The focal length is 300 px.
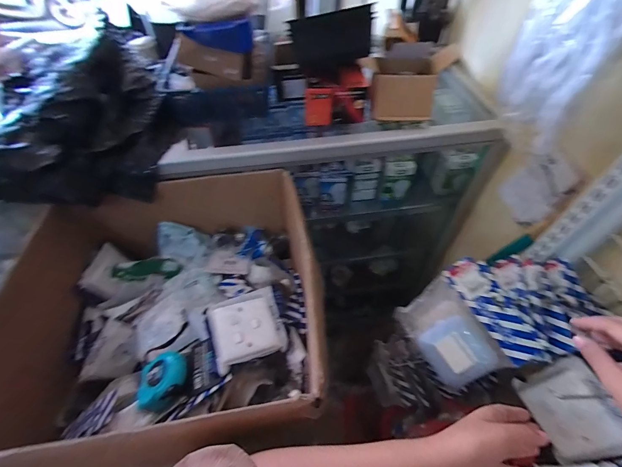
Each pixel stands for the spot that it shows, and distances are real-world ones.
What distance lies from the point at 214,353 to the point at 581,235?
1.969ft

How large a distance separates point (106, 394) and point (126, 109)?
512mm

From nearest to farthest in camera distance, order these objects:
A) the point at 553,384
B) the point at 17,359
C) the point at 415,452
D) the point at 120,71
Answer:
1. the point at 415,452
2. the point at 553,384
3. the point at 17,359
4. the point at 120,71

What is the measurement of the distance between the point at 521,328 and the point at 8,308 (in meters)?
0.84

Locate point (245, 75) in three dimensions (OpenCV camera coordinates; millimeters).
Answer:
(-128, -306, 584)

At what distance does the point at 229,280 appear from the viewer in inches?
24.59

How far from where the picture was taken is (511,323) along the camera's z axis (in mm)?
426

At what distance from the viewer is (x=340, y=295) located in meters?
1.32

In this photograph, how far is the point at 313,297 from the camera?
0.44 m

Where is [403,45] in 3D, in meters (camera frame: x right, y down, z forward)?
(0.195, -0.400, 0.650)

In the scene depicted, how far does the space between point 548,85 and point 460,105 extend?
0.39 metres

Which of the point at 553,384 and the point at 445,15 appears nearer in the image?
the point at 553,384

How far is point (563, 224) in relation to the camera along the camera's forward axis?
498 millimetres

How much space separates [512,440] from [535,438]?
28 mm

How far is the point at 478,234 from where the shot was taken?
0.91 m

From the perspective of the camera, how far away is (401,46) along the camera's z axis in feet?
2.13

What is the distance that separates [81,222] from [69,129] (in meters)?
0.21

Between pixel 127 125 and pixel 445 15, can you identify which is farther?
pixel 445 15

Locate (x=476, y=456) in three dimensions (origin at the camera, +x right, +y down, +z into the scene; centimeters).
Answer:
(14.7, 19.9, 27.6)

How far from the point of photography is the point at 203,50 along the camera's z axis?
1.751 feet

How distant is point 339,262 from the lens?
3.507ft

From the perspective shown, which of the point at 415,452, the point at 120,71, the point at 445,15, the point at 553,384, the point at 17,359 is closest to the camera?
the point at 415,452

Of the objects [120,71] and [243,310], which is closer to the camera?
[243,310]
